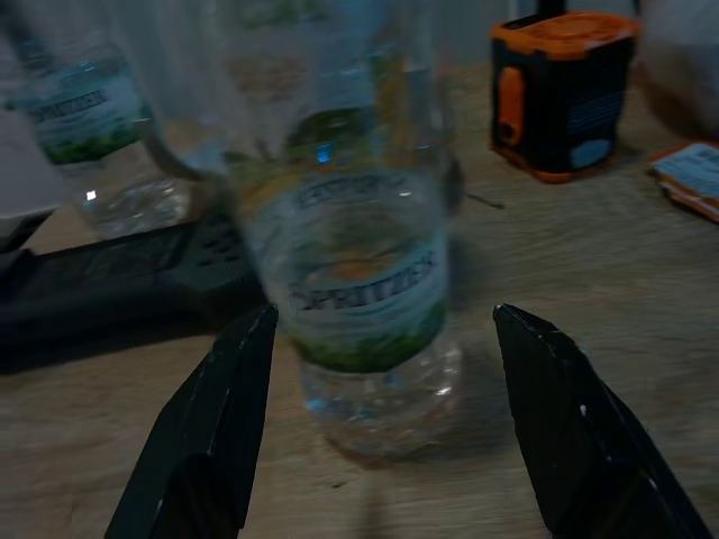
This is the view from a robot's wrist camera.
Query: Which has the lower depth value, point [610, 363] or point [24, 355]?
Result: point [610, 363]
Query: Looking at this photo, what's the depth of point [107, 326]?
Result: ~0.250 m
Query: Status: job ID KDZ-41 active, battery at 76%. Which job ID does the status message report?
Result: The job ID reported is KDZ-41.
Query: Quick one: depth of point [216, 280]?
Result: ~0.227 m
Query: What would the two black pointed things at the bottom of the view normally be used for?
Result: Gripping and picking things up.
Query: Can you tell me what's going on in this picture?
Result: A gripper's two dark fingers reach toward a clear, labelled container on a wooden surface, with a similar one, a dark device and an orange and black object around it.
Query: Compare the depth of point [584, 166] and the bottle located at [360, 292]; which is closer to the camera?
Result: the bottle located at [360, 292]
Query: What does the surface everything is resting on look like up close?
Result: It has a light brown wood-grain look.
